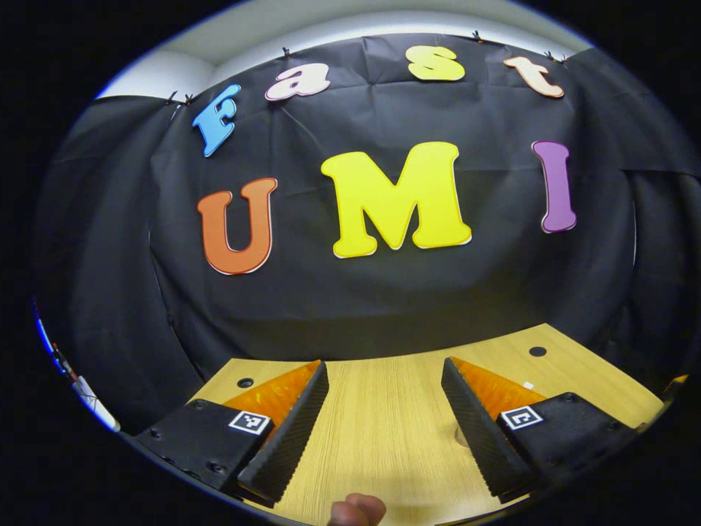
the camera and the surface at x=213, y=389 less than 28cm apart?
No.
How much distance separates the camera from the surface at x=469, y=296?
51.5cm.
Which lies at the greater depth: the surface at x=222, y=353 or the surface at x=405, y=314?
The surface at x=222, y=353.
What's the depth of the surface at x=378, y=429 in this frame?
34.2cm.
What distance is the surface at x=462, y=117 from the camera at?
41.9cm.
How far back from the lens is the surface at x=349, y=248?
52.8cm.
So how far is the surface at x=378, y=429 from the surface at x=469, y=296?
40.9cm.
